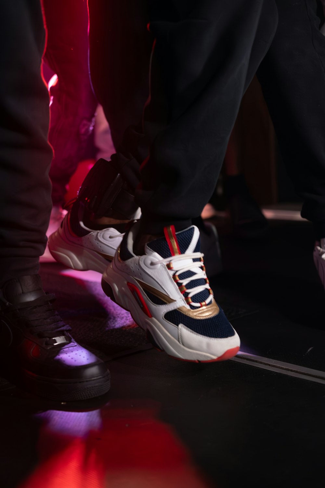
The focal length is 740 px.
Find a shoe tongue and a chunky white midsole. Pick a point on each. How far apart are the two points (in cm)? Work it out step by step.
Shoe tongue: at (181, 248), depth ≈ 120.1 cm
Chunky white midsole: at (151, 322), depth ≈ 119.4 cm
Gap in the image plane ≈ 12.9 cm
Depth gap = 120.1 - 119.4 = 0.7 cm
Total distance = √(gap in the image plane² + depth gap²) = √(12.9² + 0.7²) = 12.9 cm
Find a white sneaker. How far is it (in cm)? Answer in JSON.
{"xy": [171, 296], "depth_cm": 117.9}
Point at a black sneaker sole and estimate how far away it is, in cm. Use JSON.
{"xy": [66, 387], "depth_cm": 109.3}
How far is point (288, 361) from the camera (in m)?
1.185
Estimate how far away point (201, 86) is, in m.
1.168
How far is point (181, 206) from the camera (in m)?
1.180
